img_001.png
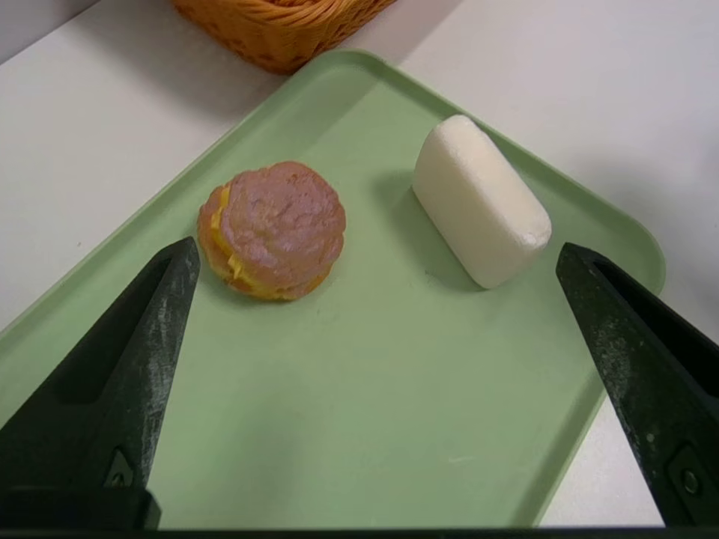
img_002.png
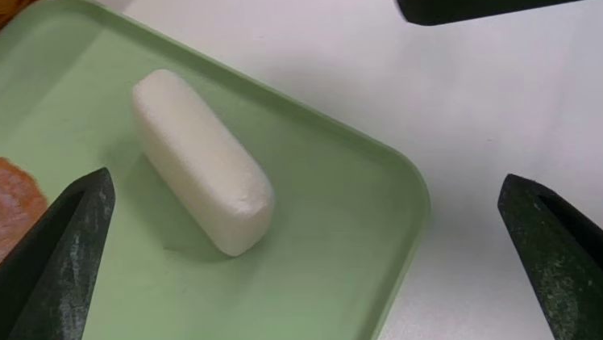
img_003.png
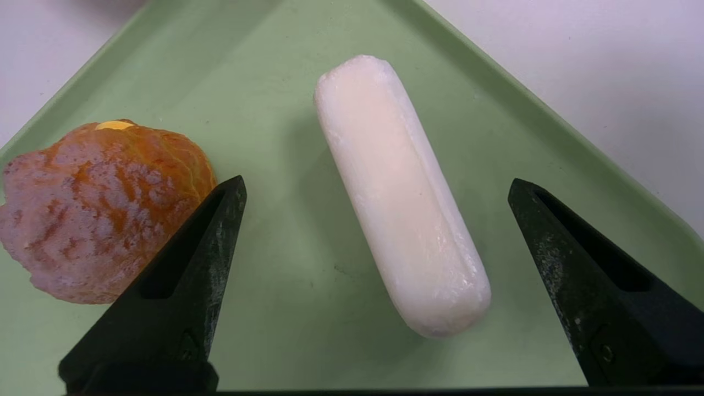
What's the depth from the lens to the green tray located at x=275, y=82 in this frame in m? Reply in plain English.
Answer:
Approximately 0.169 m.
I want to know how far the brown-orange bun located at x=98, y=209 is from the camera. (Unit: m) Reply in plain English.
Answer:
0.111 m, roughly.
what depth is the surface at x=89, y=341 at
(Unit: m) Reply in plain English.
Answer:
The surface at x=89, y=341 sits about 0.064 m away.
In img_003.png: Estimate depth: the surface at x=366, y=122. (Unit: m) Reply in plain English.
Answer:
About 0.100 m.
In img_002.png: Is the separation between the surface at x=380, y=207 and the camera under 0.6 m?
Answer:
Yes
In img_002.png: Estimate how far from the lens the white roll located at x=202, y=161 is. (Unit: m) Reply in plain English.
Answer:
Around 0.225 m.
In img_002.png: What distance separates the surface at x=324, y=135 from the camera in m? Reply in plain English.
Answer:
I'd estimate 0.311 m.
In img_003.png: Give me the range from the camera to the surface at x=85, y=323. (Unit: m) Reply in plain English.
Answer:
0.168 m from the camera.
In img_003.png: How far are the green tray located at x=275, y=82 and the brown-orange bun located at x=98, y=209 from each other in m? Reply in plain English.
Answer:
Somewhere around 0.093 m.
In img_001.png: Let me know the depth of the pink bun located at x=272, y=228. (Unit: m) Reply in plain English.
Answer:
Approximately 0.228 m.
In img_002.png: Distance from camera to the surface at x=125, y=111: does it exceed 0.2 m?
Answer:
Yes
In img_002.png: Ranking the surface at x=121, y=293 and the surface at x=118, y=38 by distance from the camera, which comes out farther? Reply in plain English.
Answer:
The surface at x=118, y=38, it's more distant.
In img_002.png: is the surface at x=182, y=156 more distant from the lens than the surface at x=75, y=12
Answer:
No
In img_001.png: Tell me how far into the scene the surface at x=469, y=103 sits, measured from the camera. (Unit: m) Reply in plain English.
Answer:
It's about 0.352 m away.
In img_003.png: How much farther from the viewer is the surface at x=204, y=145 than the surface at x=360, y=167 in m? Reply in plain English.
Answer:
0.071 m more distance.
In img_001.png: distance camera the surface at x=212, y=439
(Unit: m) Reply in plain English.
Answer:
That's 0.241 m.
